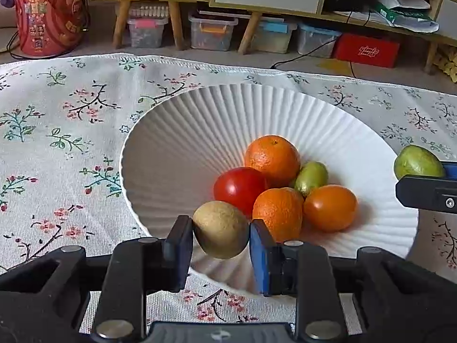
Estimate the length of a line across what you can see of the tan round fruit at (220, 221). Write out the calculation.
Actual size: about 2.4 cm
Endpoints: (217, 201), (226, 258)
Size in pixels = sqrt((226 - 217)^2 + (258 - 201)^2) = 58 px
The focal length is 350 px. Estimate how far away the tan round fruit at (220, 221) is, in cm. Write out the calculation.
Distance from the camera = focal length * actual size / size in pixels = 350 * 2.4 / 58 = 14.5 cm
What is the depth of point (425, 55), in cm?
138.9
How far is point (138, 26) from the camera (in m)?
1.145
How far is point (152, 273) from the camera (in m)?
0.102
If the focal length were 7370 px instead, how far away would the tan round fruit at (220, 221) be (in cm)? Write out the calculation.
Distance from the camera = focal length * actual size / size in pixels = 7370 * 2.4 / 58 = 305.0 cm
